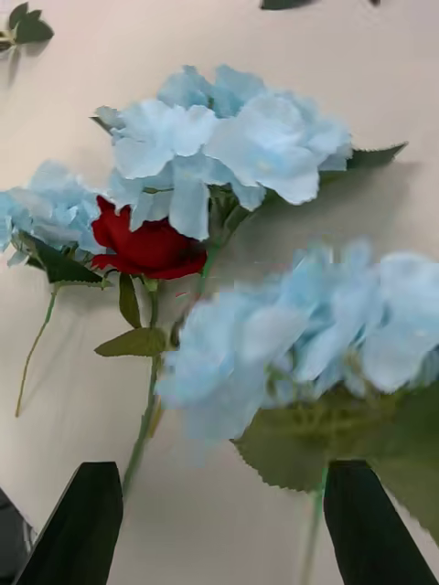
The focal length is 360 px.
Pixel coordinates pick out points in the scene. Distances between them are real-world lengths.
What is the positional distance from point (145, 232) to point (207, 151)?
0.336ft

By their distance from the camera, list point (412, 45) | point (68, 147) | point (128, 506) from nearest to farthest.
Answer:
point (412, 45), point (128, 506), point (68, 147)

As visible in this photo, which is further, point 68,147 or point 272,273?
point 68,147

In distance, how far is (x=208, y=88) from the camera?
219 millimetres

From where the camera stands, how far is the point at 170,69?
34.7cm

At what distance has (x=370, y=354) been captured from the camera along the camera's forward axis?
0.17 metres

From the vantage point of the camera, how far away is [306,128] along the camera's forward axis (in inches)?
7.12

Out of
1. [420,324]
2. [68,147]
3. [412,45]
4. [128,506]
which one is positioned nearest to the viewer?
[420,324]

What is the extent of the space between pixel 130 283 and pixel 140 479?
171 mm

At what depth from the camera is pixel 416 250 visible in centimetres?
21.4

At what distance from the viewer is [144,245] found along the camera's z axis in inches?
10.28

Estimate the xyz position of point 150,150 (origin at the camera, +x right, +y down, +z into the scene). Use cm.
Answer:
(-3.3, -7.4, 18.4)

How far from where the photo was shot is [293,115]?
0.18 metres

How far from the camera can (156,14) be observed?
0.37m

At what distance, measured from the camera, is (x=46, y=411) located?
396 millimetres

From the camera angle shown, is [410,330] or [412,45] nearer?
[410,330]

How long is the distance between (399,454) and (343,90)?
23.8 centimetres

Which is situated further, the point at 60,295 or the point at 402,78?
the point at 60,295

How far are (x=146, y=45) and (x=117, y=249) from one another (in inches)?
9.65

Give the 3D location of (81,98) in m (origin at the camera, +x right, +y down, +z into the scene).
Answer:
(-0.158, -0.233, 0.425)

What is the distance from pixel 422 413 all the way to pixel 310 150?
0.498 feet

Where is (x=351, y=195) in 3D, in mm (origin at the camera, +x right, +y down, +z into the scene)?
(91, -66, 238)

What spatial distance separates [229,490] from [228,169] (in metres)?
0.23
